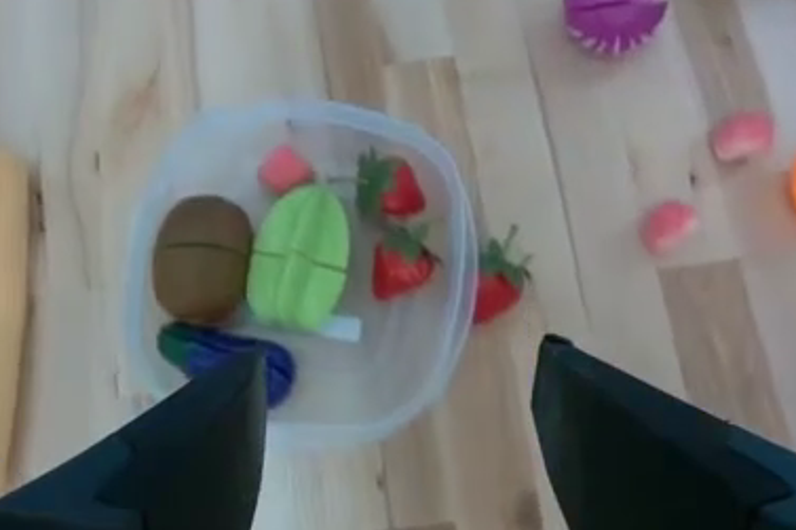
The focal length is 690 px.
In its own camera frame, must the tool tip rise or drop to point straight at the container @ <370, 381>?
down
Which way is the red strawberry @ <402, 258> from the gripper, left or right?
right
What's the fingertip-to-target distance if the target is the green fruit? Answer in inches. Leave out the unit.
9.0
How much more must the gripper move forward for its fingers to be level with the container? Answer in inches. Leave out the unit.
8.7
Forward distance along the gripper's axis, fingertips to the red strawberry @ <402, 258>? Answer in inches. Leave out the unit.
9.1
